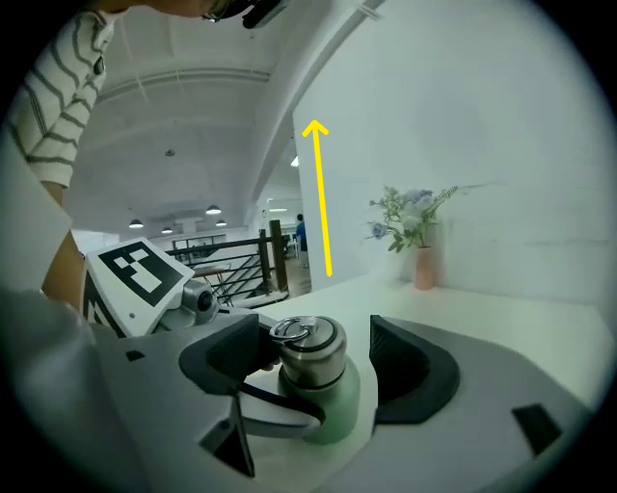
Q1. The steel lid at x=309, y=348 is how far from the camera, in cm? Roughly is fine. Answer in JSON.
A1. {"result_cm": 7}

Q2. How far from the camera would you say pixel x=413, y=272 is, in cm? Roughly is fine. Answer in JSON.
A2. {"result_cm": 43}

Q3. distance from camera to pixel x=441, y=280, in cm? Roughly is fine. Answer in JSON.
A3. {"result_cm": 35}

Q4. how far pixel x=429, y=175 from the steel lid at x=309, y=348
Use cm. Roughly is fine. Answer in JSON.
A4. {"result_cm": 53}

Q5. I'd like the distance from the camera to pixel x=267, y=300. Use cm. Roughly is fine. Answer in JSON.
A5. {"result_cm": 204}

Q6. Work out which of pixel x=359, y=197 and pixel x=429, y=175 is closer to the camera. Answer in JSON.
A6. {"result": "pixel x=429, y=175"}

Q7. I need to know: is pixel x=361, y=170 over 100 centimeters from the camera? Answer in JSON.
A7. {"result": false}

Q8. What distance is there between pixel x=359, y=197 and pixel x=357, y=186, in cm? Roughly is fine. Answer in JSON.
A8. {"result_cm": 6}

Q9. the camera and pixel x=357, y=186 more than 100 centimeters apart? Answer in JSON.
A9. {"result": false}

